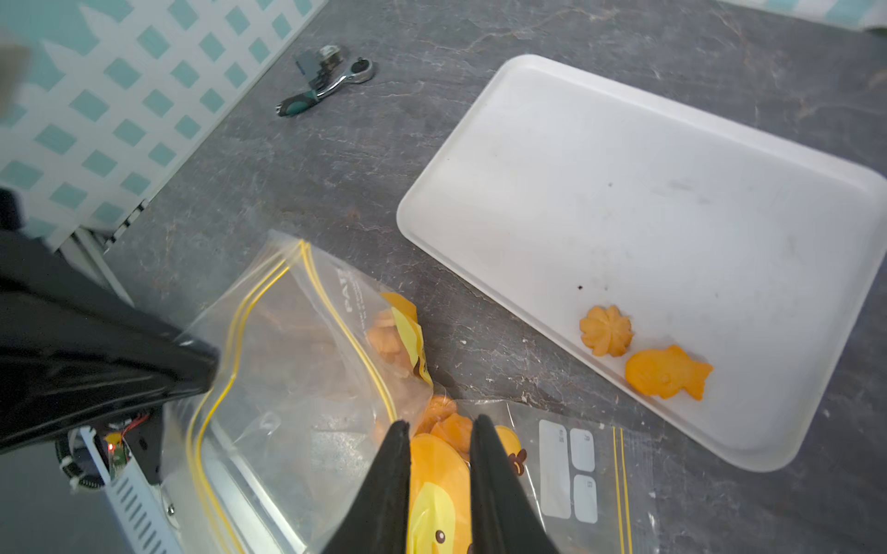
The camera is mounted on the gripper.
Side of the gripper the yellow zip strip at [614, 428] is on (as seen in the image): right
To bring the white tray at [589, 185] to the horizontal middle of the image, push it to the left.
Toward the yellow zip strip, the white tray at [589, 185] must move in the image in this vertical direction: down.
